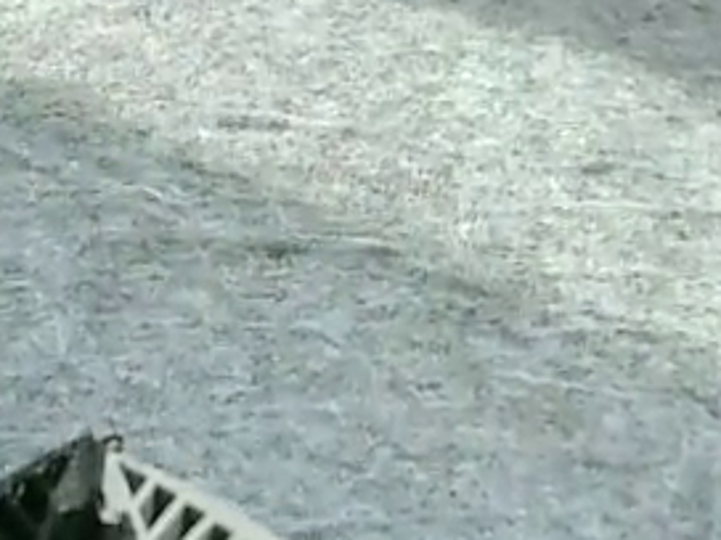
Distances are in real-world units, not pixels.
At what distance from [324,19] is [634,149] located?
0.200 feet

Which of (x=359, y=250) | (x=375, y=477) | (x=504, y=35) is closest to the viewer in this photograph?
(x=375, y=477)

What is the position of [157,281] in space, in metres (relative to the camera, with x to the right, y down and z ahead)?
(-0.033, 0.002, 0.193)

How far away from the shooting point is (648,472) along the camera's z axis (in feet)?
0.626

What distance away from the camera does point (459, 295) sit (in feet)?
0.661

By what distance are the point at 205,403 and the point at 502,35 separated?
9.6 cm

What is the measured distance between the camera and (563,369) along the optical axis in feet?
0.649

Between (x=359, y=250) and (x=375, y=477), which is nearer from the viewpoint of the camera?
(x=375, y=477)

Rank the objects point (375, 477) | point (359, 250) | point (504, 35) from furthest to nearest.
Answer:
point (504, 35) → point (359, 250) → point (375, 477)

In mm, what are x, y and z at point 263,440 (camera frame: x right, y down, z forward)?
(-15, 26, 182)

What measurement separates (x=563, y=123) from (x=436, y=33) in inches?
1.16

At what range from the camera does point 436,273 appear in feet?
0.665

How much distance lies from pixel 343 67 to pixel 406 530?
0.290 feet

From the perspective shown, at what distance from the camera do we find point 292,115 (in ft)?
0.706

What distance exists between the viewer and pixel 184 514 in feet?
0.381

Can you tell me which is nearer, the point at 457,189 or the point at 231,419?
the point at 231,419

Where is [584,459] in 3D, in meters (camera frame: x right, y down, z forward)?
(0.034, 0.029, 0.190)

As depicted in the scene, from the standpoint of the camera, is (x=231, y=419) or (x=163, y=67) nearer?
(x=231, y=419)

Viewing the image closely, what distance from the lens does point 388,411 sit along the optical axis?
18.8cm

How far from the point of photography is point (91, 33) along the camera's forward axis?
0.218 meters

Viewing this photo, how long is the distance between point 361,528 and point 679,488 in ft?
0.162

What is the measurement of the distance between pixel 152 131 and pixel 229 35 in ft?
0.087

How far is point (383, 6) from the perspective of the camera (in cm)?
23.2
